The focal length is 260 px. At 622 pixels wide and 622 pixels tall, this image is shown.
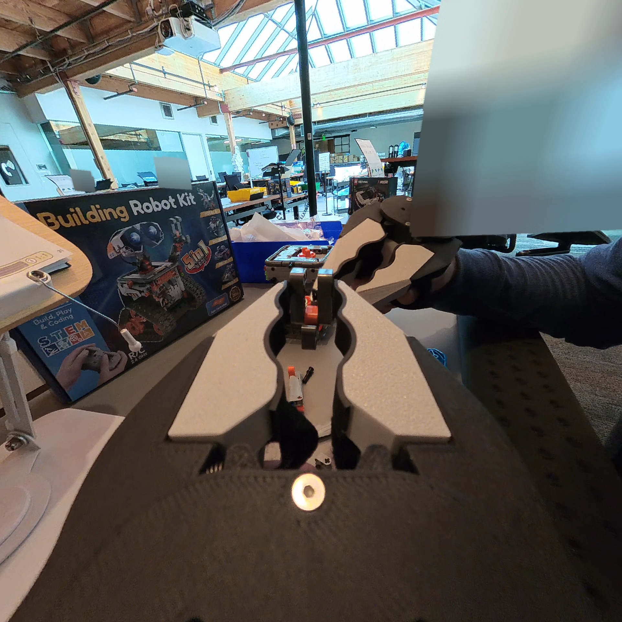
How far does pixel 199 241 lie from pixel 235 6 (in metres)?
4.76

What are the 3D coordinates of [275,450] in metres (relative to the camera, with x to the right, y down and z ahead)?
(-0.034, 0.131, 0.246)

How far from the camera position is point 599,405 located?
115.3cm

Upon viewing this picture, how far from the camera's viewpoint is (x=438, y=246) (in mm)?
216

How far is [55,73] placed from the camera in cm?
452.7

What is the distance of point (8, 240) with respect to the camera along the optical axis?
213 mm

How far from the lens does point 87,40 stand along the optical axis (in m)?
4.12

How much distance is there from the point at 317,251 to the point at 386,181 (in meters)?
1.45

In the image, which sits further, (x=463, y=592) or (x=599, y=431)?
(x=599, y=431)

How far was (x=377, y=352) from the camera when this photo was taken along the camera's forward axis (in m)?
0.09

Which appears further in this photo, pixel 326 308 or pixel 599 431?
pixel 599 431

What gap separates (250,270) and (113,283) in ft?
1.00

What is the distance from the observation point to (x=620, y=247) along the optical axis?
0.970ft

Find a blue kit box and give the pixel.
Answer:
[127, 276]

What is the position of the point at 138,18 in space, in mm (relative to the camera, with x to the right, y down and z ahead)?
(-2503, -4257, 3776)

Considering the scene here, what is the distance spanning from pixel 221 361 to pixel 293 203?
3817mm

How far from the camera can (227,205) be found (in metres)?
2.41

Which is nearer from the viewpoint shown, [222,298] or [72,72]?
[222,298]
